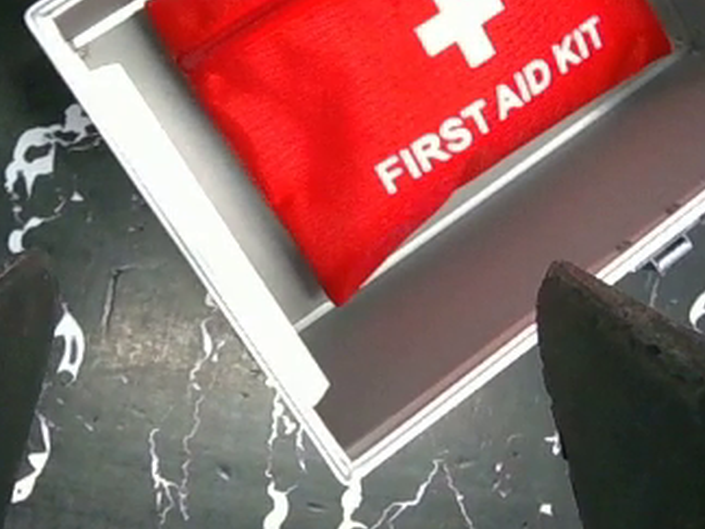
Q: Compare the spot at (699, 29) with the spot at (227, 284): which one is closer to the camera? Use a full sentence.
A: Comparing the spot at (699, 29) with the spot at (227, 284), the nearer to the camera is the spot at (227, 284).
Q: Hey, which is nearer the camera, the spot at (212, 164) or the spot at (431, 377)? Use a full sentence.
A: Of the spot at (212, 164) and the spot at (431, 377), nearest the camera position is the spot at (431, 377).
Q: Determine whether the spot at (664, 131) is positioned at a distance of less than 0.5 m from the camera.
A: Yes
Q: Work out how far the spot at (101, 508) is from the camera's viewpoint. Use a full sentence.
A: The distance from the camera to the spot at (101, 508) is 0.353 m.
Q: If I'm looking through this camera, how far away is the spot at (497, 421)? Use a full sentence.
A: The spot at (497, 421) appears at a camera distance of 0.401 m.
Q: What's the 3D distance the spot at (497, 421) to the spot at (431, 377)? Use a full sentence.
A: The Euclidean distance from the spot at (497, 421) to the spot at (431, 377) measures 0.145 m.
